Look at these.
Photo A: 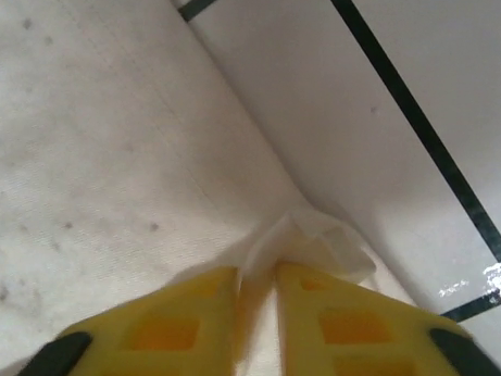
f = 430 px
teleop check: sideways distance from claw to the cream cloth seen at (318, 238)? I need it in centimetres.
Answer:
Right 1.5 centimetres
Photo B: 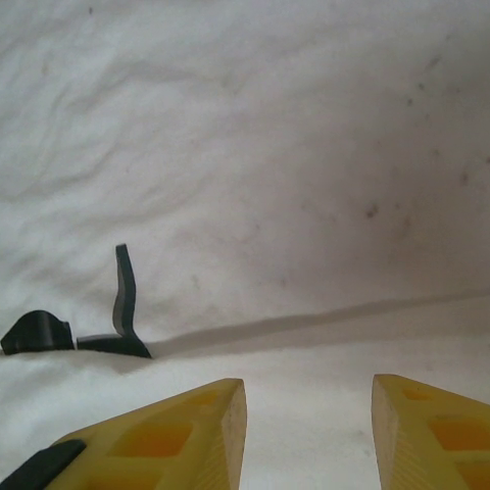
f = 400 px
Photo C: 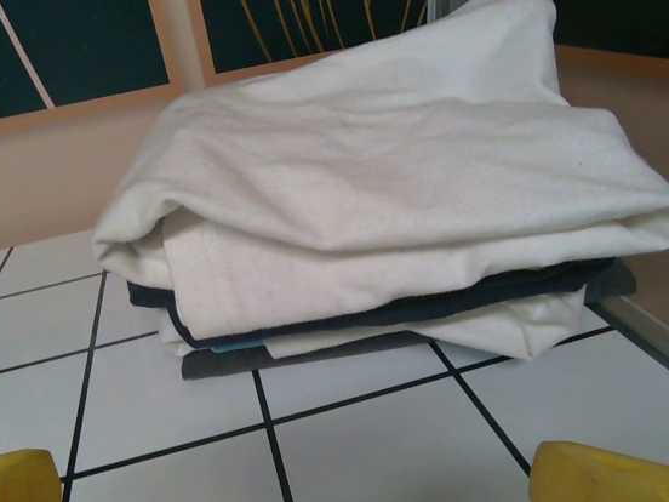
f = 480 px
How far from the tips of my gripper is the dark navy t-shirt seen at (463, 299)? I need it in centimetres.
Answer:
12.5 centimetres
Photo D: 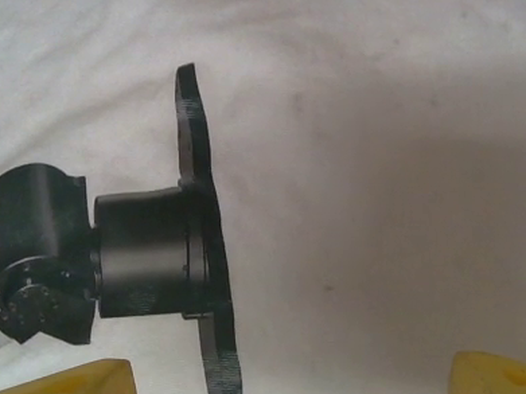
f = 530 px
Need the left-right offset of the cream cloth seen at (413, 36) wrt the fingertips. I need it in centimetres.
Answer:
Right 3.7 centimetres
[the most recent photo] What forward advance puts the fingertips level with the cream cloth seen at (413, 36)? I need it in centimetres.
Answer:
9.1 centimetres
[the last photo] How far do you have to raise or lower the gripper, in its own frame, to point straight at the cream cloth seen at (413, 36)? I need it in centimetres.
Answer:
Up 4.3 centimetres
